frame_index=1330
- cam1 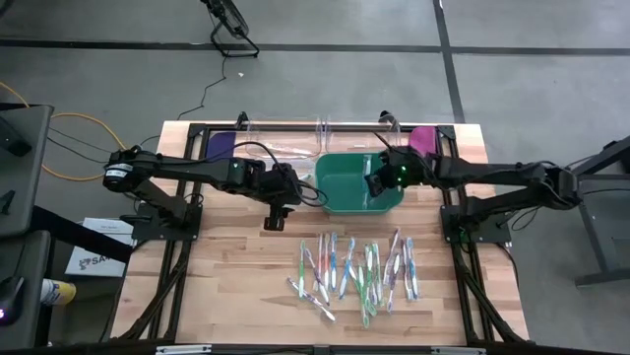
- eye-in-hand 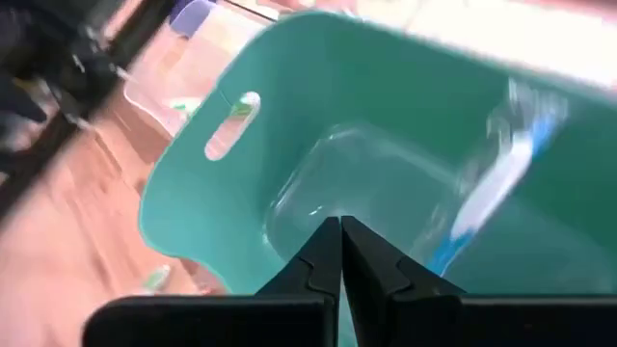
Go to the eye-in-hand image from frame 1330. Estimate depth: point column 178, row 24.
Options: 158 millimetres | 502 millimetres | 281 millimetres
502 millimetres
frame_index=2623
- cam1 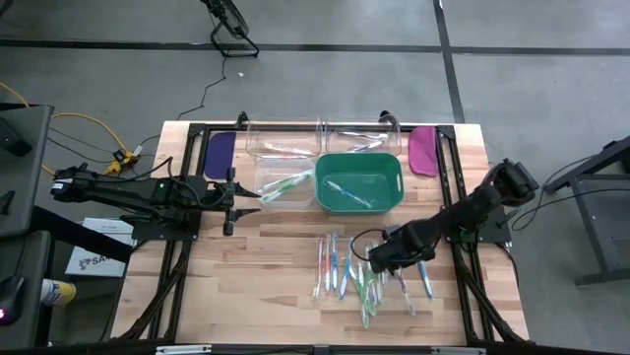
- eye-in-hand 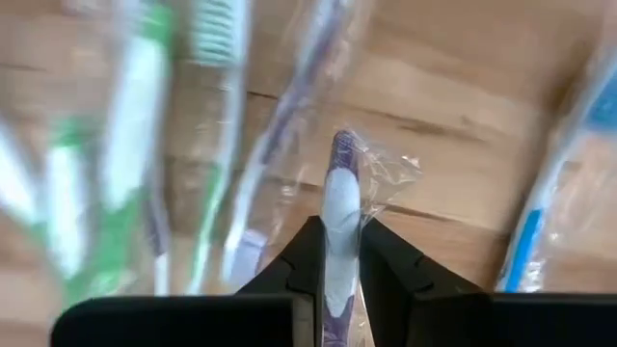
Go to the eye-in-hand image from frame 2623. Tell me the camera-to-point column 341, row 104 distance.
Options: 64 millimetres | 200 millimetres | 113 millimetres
113 millimetres
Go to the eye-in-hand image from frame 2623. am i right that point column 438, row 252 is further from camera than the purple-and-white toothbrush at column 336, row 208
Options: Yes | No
Yes
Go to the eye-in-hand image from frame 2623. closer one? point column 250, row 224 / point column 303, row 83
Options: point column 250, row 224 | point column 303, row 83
point column 303, row 83
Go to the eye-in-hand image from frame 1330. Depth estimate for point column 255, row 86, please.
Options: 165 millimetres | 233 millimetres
233 millimetres
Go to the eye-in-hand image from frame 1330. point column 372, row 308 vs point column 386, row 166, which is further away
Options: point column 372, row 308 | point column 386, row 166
point column 386, row 166
